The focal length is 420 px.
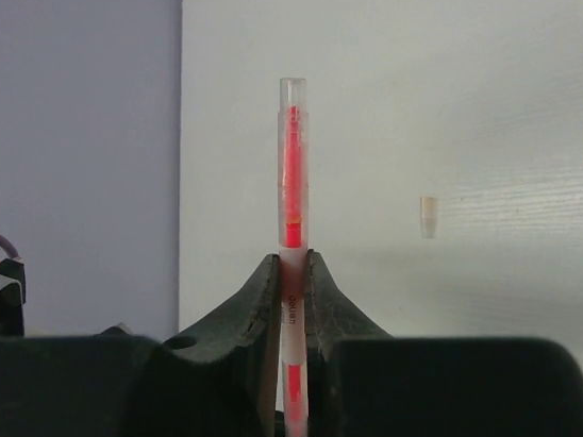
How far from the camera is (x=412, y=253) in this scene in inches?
13.49

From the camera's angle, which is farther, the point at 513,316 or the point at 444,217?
the point at 444,217

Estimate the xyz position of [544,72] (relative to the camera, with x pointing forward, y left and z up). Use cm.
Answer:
(26.0, -16.3, 9.4)

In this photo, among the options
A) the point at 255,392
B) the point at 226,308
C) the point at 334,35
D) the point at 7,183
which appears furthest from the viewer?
the point at 7,183

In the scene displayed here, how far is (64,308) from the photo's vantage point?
67.2 centimetres

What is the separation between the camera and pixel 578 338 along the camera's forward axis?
24.2 cm

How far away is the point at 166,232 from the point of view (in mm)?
773

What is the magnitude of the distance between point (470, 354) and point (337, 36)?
0.440 metres

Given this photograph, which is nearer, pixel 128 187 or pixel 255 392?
pixel 255 392

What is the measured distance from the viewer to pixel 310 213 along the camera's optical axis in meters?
0.453

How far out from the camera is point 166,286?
0.769m

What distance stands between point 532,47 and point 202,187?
51.8 cm

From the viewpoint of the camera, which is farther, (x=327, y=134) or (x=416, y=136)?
(x=327, y=134)

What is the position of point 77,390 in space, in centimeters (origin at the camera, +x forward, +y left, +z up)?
(3.3, 1.6, -1.3)

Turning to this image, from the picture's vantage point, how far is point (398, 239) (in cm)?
35.5

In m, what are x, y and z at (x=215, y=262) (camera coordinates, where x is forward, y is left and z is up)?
(0.638, 0.113, -0.065)

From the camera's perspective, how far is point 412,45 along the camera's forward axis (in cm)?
34.7

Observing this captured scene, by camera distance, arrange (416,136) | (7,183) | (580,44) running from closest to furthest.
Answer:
1. (580,44)
2. (416,136)
3. (7,183)

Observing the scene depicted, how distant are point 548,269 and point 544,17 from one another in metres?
0.163

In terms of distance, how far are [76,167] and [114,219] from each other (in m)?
0.103

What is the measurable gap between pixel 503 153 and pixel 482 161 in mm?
16

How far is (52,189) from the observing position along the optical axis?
0.670 meters

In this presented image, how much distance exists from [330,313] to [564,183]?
0.752 ft
